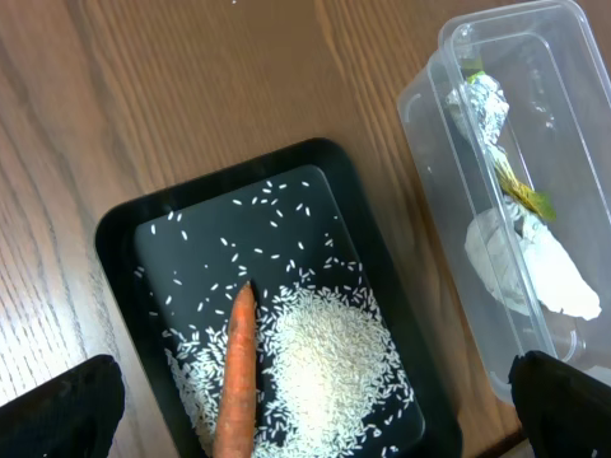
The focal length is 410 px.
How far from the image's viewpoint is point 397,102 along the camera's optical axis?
364 mm

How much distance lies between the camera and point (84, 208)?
0.975 feet

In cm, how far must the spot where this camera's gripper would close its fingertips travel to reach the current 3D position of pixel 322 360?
23.9

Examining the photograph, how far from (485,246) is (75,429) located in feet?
0.913

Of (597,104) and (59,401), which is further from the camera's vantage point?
(597,104)

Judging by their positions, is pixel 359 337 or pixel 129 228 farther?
pixel 359 337

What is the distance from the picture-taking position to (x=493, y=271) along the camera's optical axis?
11.89 inches

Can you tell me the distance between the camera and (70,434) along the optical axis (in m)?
0.078

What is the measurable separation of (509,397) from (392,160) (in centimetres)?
22.7

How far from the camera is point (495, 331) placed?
331 millimetres

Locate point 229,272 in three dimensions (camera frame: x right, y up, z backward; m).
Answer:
(-0.057, -0.033, -0.315)

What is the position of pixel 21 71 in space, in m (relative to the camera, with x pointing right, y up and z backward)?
(-0.204, 0.113, -0.298)

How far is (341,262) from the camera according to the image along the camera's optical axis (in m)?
0.335

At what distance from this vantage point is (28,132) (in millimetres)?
294

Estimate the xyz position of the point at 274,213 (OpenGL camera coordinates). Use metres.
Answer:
(-0.024, 0.013, -0.327)

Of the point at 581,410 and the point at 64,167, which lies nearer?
the point at 581,410

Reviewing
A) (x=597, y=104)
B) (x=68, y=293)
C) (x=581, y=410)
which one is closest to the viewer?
(x=581, y=410)

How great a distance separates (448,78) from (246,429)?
0.278m

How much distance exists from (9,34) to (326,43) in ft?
0.784

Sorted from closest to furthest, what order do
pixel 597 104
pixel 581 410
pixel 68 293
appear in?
pixel 581 410, pixel 68 293, pixel 597 104

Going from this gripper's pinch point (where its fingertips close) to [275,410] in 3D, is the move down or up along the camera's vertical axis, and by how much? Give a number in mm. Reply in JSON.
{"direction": "down", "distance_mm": 103}

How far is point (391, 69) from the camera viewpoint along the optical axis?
36.8 cm

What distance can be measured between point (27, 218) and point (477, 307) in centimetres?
34.9

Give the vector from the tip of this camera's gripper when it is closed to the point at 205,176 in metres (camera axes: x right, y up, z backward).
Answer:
(-0.072, 0.071, -0.199)

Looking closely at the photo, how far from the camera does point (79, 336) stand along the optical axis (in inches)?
11.32

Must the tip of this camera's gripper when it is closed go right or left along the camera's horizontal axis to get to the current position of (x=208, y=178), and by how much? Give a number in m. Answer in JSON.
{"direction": "left", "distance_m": 0.070}

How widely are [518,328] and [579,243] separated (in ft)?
0.391
